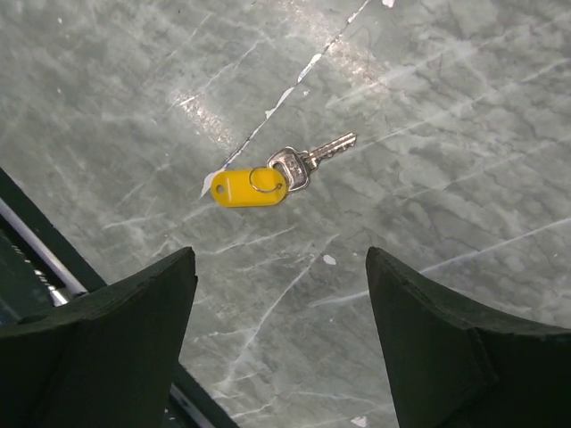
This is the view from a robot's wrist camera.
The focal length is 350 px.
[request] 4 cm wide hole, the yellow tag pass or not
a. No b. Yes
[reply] b. Yes
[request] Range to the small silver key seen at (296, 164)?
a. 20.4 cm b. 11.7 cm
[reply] a. 20.4 cm
